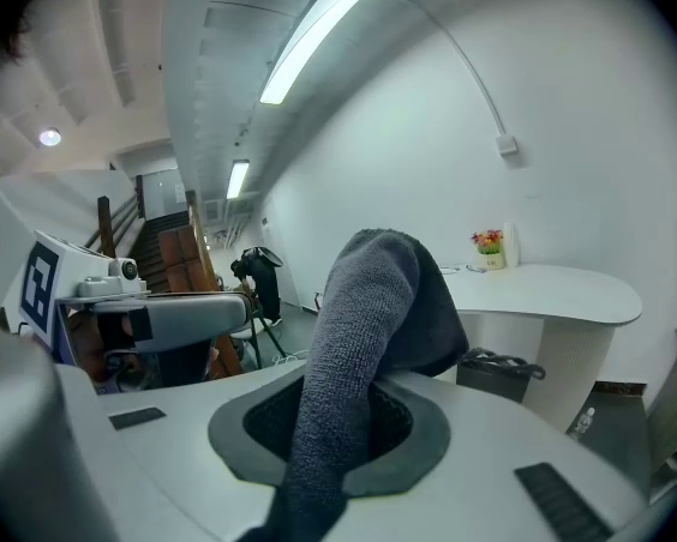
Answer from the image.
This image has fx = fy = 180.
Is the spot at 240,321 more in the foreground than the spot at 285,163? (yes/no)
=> yes
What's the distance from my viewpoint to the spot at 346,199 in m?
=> 1.59 metres
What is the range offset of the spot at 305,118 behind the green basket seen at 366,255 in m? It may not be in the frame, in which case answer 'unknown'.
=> unknown
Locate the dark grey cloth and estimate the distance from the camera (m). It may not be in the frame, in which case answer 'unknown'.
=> 370,314, 0.08 metres
